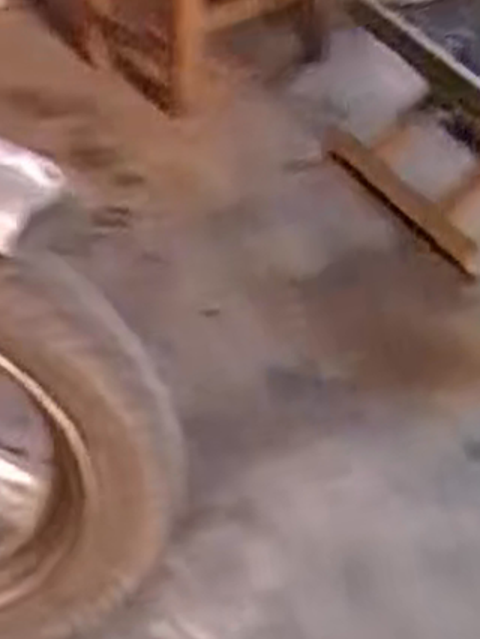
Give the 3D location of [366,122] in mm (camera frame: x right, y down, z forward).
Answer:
(154, -239, 1428)

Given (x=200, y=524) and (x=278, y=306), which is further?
(x=278, y=306)

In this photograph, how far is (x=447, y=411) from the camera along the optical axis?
1.104m

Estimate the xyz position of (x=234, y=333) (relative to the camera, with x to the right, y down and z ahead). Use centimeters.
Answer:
(-0.5, 1.5, 116.1)

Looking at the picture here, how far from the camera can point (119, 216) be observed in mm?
1358

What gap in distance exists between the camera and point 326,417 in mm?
1099

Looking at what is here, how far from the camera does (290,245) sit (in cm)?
125.5

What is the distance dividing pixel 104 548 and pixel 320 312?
1.615ft

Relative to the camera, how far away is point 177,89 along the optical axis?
5.085 feet

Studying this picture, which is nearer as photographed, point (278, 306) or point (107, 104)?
point (278, 306)

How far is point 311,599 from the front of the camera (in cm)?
93.4

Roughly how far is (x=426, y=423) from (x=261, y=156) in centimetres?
41.1

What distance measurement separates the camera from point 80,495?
2.430ft

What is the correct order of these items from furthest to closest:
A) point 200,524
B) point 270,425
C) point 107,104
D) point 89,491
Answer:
point 107,104
point 270,425
point 200,524
point 89,491

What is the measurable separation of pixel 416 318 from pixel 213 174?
316 mm

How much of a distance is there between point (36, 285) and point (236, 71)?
953mm

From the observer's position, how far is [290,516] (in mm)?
984

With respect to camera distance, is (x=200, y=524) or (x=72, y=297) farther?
(x=200, y=524)

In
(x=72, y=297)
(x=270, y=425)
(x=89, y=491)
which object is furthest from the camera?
(x=270, y=425)

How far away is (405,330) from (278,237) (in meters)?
0.186

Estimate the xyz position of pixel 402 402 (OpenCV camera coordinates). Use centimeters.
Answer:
(15.6, 8.0, 111.0)

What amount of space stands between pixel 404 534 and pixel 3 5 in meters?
1.071

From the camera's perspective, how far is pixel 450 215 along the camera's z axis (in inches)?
51.38
